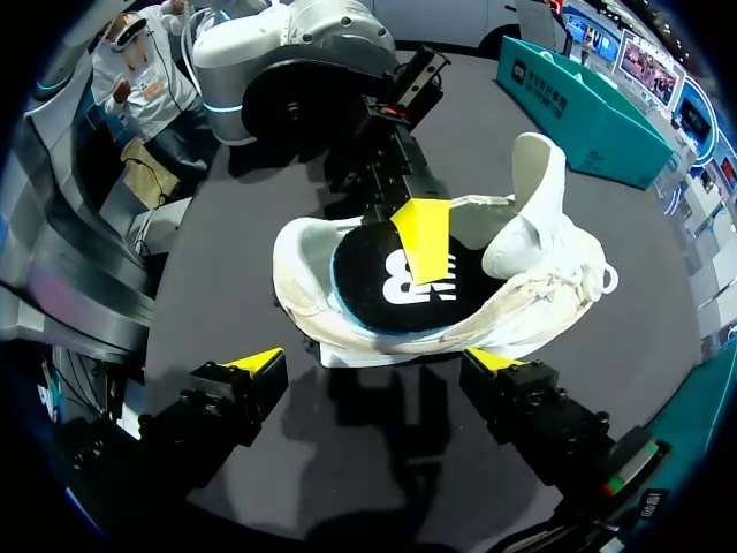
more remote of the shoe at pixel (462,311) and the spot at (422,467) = spot at (422,467)
